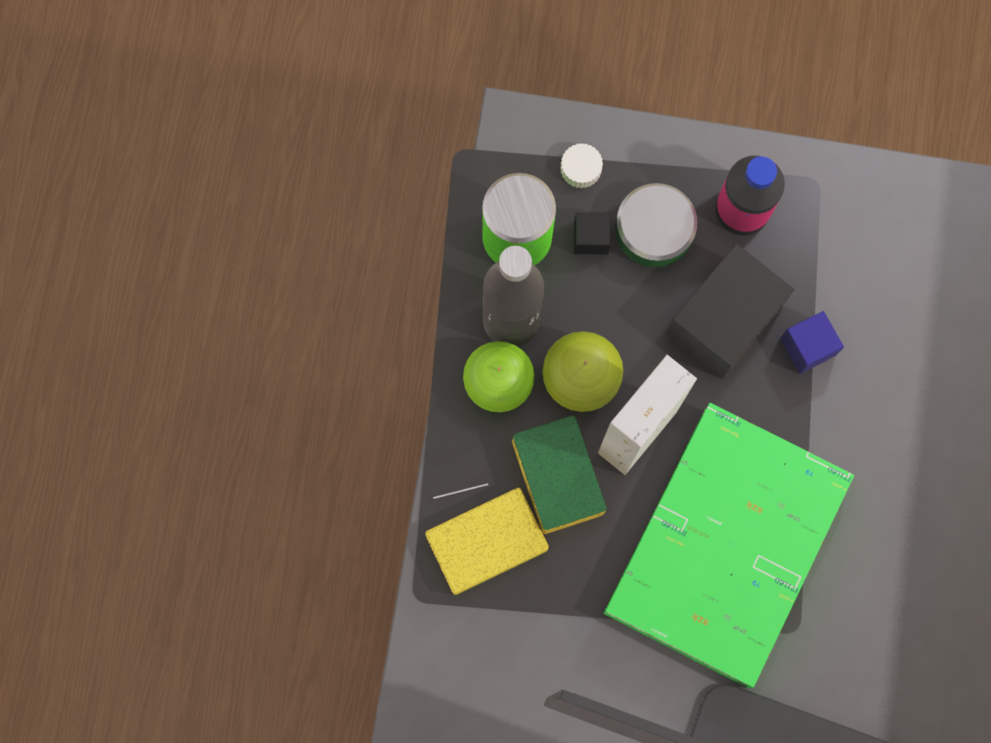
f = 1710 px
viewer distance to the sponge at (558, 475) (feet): 5.7
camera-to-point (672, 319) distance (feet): 5.7
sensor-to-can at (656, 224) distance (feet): 5.9
